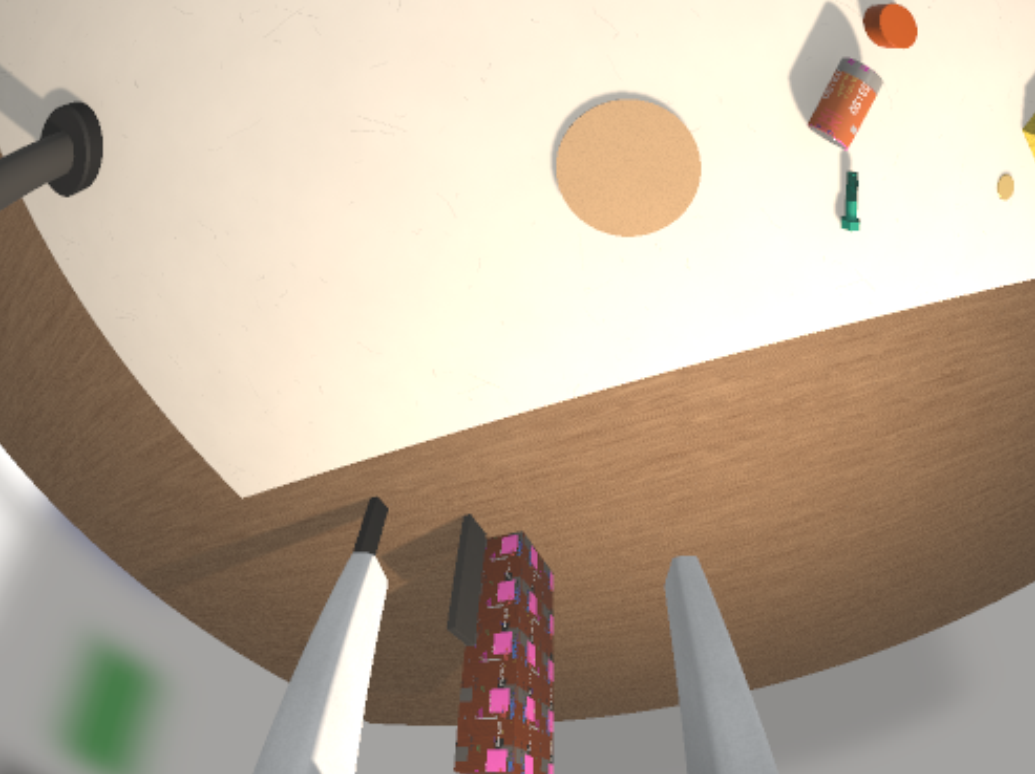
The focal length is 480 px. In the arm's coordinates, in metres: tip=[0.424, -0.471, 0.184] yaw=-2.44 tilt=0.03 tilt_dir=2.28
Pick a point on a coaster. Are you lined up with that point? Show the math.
Coaster: pixel (628, 168)
Going straight down, the gripper lands at: (543, 243)
Gap right in the image ~ 0.057 m
Gap up in the image ~ 0.058 m
Image right, in the arm's axes = (cos(yaw), sin(yaw)) = (cos(-2.44), sin(-2.44)) = (-0.764, -0.645)
Image up, in the arm's axes = (-sin(yaw), cos(yaw)) = (0.645, -0.764)
Move = gap right * image right + gap up * image up = 0.057 * (-0.764, -0.645) + 0.058 * (0.645, -0.764) = (-0.006, -0.081) m
New position = tip + move = (0.424, -0.471) + (-0.006, -0.081) = (0.418, -0.552) m
Length of the move = sqrt((-0.006)**2 + (-0.081)**2) = 0.081 m
Lined up (within 0.02 m)? 0.081 >= 0.02, so no
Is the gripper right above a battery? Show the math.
Battery: pixel (845, 103)
Going straight down, the gripper lands at: (543, 243)
Gap right in the image ~ 0.196 m
Gap up in the image ~ 0.131 m
Image right, in the arm's axes = (cos(yaw), sin(yaw)) = (cos(-2.44), sin(-2.44)) = (-0.764, -0.645)
Image up, in the arm's axes = (-sin(yaw), cos(yaw)) = (0.645, -0.764)
Move = gap right * image right + gap up * image up = 0.196 * (-0.764, -0.645) + 0.131 * (0.645, -0.764) = (-0.065, -0.227) m
New position = tip + move = (0.424, -0.471) + (-0.065, -0.227) = (0.359, -0.698) m
Length of the move = sqrt((-0.065)**2 + (-0.227)**2) = 0.236 m
Lined up (within 0.02 m)? 0.236 >= 0.02, so no
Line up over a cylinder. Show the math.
Cylinder: pixel (891, 26)
Going straight down, the gripper lands at: (543, 243)
Gap right in the image ~ 0.231 m
Gap up in the image ~ 0.202 m
Image right, in the arm's axes = (cos(yaw), sin(yaw)) = (cos(-2.44), sin(-2.44)) = (-0.764, -0.645)
Image up, in the arm's axes = (-sin(yaw), cos(yaw)) = (0.645, -0.764)
Move = gap right * image right + gap up * image up = 0.231 * (-0.764, -0.645) + 0.202 * (0.645, -0.764) = (-0.046, -0.303) m
New position = tip + move = (0.424, -0.471) + (-0.046, -0.303) = (0.378, -0.774) m
Length of the move = sqrt((-0.046)**2 + (-0.303)**2) = 0.306 m
Lined up to begin with (within 0.02 m)? 0.306 >= 0.02, so no
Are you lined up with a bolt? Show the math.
Bolt: pixel (851, 204)
Going straight down, the gripper lands at: (543, 243)
Gap right in the image ~ 0.229 m
Gap up in the image ~ 0.057 m
Image right, in the arm's axes = (cos(yaw), sin(yaw)) = (cos(-2.44), sin(-2.44)) = (-0.764, -0.645)
Image up, in the arm's axes = (-sin(yaw), cos(yaw)) = (0.645, -0.764)
Move = gap right * image right + gap up * image up = 0.229 * (-0.764, -0.645) + 0.057 * (0.645, -0.764) = (-0.138, -0.191) m
New position = tip + move = (0.424, -0.471) + (-0.138, -0.191) = (0.286, -0.662) m
Length of the move = sqrt((-0.138)**2 + (-0.191)**2) = 0.236 m
Lined up (within 0.02 m)? 0.236 >= 0.02, so no
